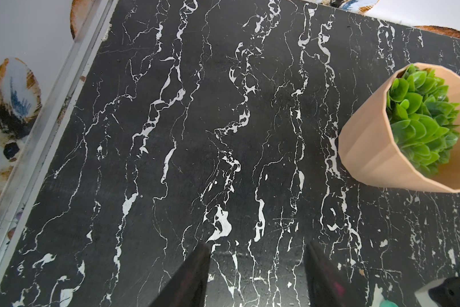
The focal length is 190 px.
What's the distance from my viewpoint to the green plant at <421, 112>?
0.192 m
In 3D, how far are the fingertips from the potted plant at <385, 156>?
0.171 m
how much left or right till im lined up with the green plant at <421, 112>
right 0.164 m
